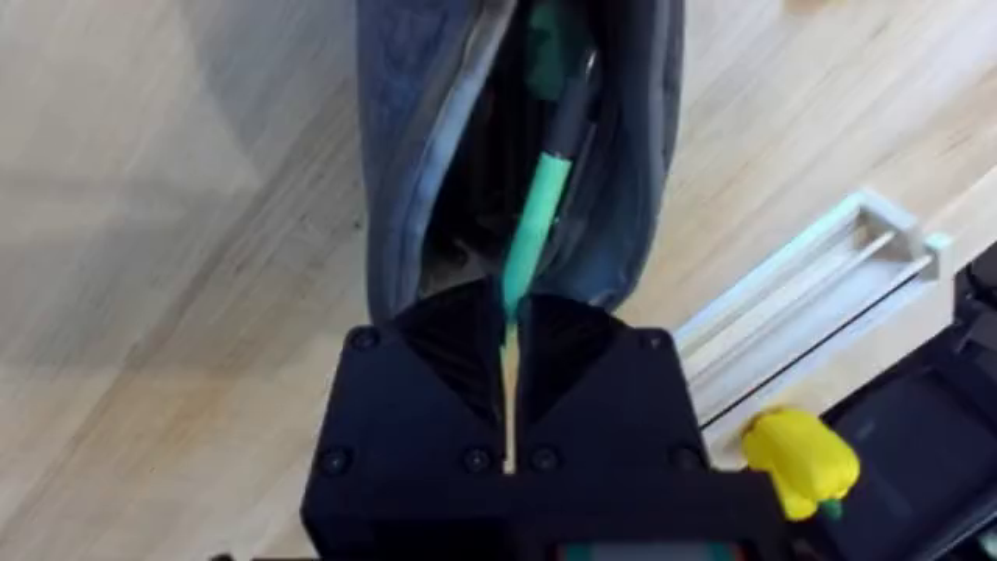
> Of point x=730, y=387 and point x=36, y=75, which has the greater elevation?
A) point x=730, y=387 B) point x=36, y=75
A
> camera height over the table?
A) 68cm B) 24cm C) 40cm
B
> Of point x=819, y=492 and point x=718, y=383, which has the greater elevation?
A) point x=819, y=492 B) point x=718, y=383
A
